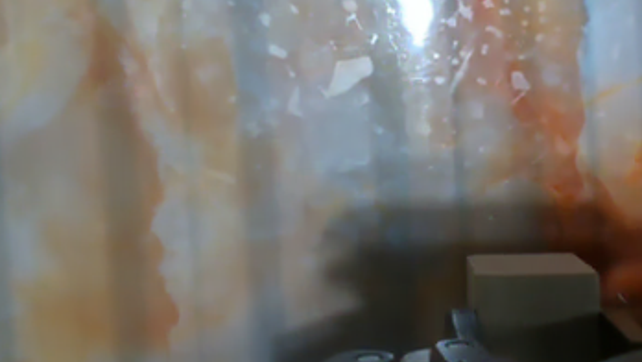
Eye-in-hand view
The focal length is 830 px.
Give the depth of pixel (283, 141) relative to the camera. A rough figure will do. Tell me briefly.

Approximately 28 centimetres.

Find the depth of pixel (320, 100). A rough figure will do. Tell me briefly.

The camera is 28 centimetres from pixel (320, 100).

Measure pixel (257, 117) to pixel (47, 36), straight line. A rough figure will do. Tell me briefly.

7 centimetres or so.

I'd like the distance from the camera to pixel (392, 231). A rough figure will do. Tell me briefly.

28 centimetres or so.

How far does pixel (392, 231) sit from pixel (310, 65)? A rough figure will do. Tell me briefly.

They're about 6 centimetres apart.

